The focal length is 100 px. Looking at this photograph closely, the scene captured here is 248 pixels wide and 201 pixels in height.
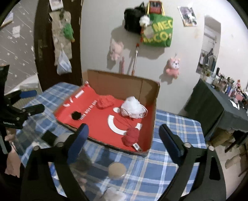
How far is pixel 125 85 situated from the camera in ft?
1.435

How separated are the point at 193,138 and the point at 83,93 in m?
0.559

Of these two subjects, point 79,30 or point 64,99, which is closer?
point 64,99

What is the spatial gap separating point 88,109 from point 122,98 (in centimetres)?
17.8

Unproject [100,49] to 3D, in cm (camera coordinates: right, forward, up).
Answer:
(-33.1, 124.8, 73.1)

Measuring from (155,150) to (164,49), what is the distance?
1.117 m

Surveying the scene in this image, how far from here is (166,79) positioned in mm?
1176

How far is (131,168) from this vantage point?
22.2 centimetres

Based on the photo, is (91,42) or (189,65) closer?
(189,65)

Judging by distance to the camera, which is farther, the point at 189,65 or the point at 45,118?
the point at 189,65

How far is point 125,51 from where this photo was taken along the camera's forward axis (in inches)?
45.79

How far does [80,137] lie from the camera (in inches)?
3.42

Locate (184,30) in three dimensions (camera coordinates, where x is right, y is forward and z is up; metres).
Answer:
(0.731, 0.739, 0.810)

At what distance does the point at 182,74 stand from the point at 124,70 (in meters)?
0.795

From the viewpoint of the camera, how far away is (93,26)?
107.0cm

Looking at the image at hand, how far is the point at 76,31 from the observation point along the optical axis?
1071 mm

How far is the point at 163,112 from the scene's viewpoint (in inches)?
17.25
